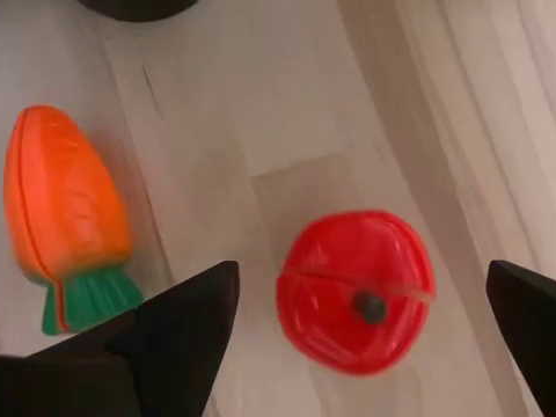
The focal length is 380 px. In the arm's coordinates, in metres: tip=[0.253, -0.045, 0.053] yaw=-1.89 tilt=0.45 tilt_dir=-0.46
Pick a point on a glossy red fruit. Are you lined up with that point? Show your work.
Glossy red fruit: pixel (356, 282)
Spot straight below the gripper: (364, 272)
Offset right in the image ≈ -0.003 m
Offset up in the image ≈ -0.003 m
Image right, in the arm's axes = (cos(yaw), sin(yaw)) = (cos(-1.89), sin(-1.89)) = (-0.314, -0.949)
Image up, in the arm's axes = (-sin(yaw), cos(yaw)) = (0.949, -0.314)
Move = offset right * image right + offset up * image up = -0.003 * (-0.314, -0.949) + (-0.003) * (0.949, -0.314) = (-0.002, 0.004) m
Goal = tip + move = (0.253, -0.045) + (-0.002, 0.004) = (0.251, -0.041) m
Length of the move = sqrt((-0.002)^2 + 0.004^2) = 0.004 m
Lined up (within 0.02 m)? 0.004 < 0.02, so yes
